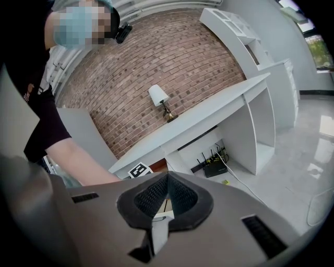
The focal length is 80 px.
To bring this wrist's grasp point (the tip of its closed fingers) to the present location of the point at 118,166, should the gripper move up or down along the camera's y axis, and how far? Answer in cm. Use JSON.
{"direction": "down", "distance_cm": 12.5}

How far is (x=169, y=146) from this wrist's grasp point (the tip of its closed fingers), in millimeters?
251

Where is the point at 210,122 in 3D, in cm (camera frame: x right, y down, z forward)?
(20.4, -4.6, 34.2)

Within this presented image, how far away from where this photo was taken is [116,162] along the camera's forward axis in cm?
46.0

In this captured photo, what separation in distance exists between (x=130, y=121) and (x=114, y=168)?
629mm

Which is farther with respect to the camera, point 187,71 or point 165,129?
point 187,71

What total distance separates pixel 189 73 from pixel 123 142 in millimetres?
1185

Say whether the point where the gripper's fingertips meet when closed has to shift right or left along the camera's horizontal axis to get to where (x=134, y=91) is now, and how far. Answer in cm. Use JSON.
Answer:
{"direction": "left", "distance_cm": 38.8}

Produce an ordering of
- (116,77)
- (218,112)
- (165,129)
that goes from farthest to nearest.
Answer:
(116,77), (165,129), (218,112)

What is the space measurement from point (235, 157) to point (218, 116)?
715 mm

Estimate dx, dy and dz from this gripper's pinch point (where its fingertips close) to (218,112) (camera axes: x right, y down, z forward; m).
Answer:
(0.249, -0.147, 0.226)

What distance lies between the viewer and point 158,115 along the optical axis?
34.44 inches

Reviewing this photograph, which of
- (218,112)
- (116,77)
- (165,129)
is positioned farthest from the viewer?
(116,77)

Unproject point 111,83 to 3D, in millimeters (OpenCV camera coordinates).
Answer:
(-716, -620, 771)

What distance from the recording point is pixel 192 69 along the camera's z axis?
77.2 centimetres

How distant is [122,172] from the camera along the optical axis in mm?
325

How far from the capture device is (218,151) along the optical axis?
0.87 m

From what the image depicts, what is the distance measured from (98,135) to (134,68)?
0.93m

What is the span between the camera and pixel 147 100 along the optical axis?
83.7 centimetres

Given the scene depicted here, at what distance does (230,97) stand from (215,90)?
722mm

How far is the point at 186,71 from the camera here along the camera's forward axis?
77.6 centimetres

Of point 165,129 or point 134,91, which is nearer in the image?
point 165,129

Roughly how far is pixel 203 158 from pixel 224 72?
1173 mm

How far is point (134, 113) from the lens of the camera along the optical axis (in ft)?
2.82

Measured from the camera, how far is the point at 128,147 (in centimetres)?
94.1

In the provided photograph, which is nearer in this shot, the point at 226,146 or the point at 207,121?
the point at 207,121

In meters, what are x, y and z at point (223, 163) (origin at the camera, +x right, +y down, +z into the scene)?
(0.628, 0.362, 0.740)
